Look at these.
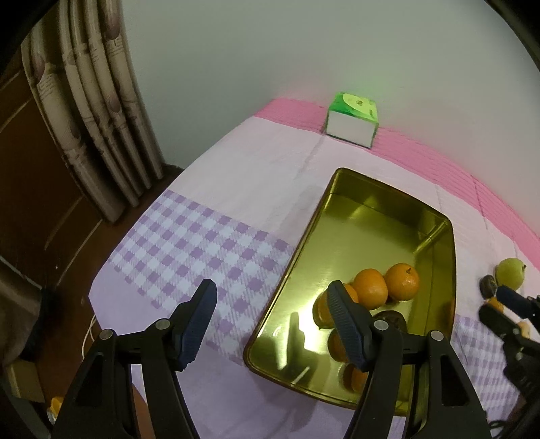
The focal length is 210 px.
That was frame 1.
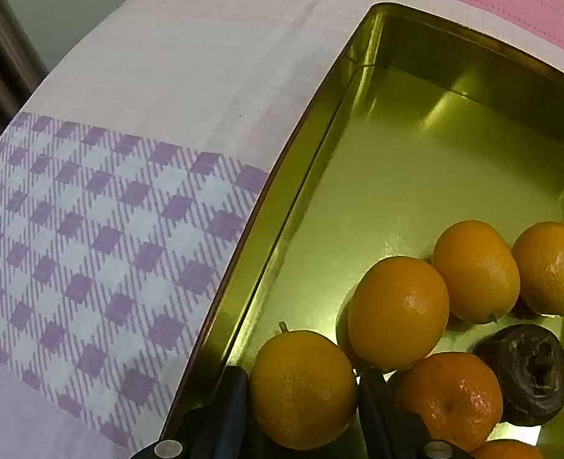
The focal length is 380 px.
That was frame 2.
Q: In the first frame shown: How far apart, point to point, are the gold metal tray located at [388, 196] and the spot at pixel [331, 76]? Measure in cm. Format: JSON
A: {"value_cm": 33.8}
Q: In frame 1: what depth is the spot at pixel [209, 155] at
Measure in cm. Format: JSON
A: {"value_cm": 32.1}
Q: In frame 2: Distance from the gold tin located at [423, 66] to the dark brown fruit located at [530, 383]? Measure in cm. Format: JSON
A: {"value_cm": 17.6}
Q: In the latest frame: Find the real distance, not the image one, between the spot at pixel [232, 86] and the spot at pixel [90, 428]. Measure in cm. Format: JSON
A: {"value_cm": 18.9}
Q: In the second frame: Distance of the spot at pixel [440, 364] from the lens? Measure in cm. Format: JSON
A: {"value_cm": 11.2}
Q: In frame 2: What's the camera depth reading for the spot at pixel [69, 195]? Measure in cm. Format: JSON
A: {"value_cm": 17.8}
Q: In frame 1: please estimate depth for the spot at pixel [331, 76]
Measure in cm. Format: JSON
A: {"value_cm": 36.8}
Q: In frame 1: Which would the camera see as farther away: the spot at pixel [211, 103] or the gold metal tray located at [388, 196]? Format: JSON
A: {"value": "spot at pixel [211, 103]"}
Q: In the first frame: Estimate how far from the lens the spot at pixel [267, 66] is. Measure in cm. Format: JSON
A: {"value_cm": 40.8}
